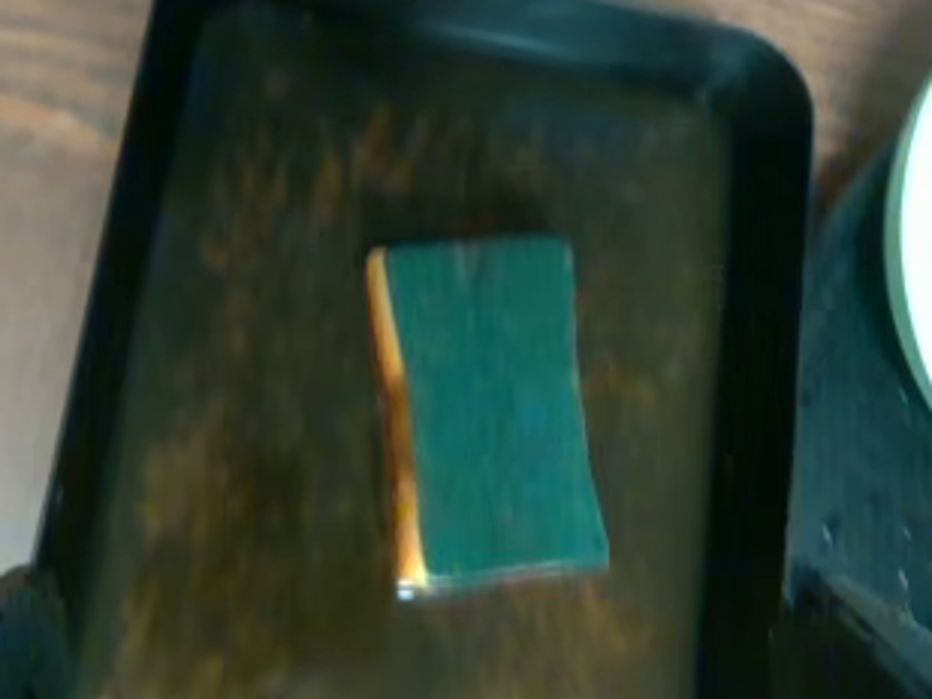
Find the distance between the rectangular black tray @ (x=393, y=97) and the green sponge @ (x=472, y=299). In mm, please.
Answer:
75 mm
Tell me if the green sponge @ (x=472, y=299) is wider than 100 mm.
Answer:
no
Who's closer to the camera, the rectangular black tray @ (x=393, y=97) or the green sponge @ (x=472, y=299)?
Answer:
the green sponge
